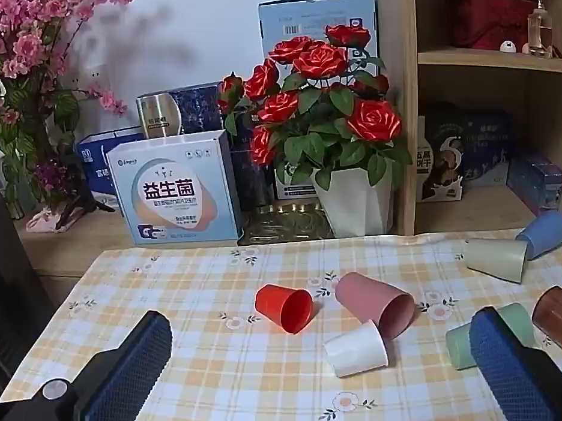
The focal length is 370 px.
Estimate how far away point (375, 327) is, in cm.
42.4
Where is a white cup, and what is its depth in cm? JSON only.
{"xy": [355, 352], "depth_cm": 41.5}
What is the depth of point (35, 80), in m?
0.74
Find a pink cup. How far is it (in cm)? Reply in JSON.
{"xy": [382, 303], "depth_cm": 45.8}
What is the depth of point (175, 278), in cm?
64.0
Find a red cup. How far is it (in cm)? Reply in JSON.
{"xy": [285, 306], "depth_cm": 49.2}
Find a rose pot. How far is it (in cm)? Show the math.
Pixel: (355, 206)
Endpoints: (321, 204), (392, 200)
Apparent size = √((392 - 321)² + (204 - 200)²) = 71 px
Real size ≈ 13.5 cm
Distance = focal length × real size / apparent size = 370 × 13.5 / 71 = 70.4 cm
